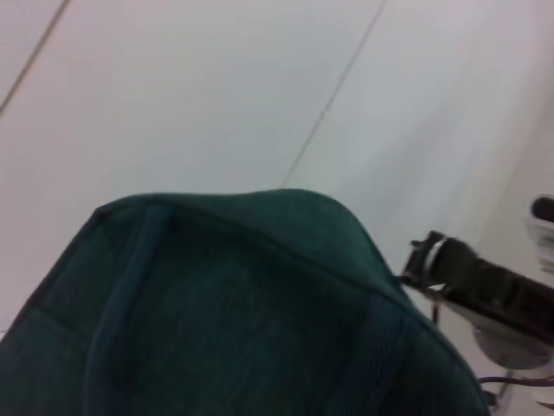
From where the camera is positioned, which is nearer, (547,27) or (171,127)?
(171,127)

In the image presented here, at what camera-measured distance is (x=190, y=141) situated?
0.550 meters

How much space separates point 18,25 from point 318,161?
1.448 feet

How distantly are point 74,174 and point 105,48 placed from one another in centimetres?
11.1

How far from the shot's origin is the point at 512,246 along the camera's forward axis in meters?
1.533

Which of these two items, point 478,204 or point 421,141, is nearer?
point 421,141

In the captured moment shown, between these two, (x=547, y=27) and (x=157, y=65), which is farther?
(x=547, y=27)

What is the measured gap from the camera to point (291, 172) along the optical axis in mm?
705

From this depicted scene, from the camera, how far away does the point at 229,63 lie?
54.9 centimetres

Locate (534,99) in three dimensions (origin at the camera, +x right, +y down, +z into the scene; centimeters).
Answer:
(70.9, -30.1, 143.7)

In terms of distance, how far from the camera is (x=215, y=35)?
52.0cm

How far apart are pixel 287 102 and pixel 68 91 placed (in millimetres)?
283

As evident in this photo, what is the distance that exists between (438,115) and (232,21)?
58.2cm

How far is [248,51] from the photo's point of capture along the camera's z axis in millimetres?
562

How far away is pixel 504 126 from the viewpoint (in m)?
1.331

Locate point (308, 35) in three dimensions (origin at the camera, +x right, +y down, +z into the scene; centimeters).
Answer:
(4.4, -20.7, 62.4)

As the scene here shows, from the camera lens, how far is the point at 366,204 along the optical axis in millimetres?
915

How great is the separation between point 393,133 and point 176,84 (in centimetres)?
47.7

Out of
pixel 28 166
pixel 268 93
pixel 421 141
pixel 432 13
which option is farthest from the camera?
pixel 421 141

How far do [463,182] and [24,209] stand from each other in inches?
41.57

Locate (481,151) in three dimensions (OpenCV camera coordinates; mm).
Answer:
(501, -142, 1268)

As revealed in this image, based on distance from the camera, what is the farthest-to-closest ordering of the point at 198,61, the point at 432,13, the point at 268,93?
the point at 432,13, the point at 268,93, the point at 198,61

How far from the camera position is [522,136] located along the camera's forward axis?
4.894 ft
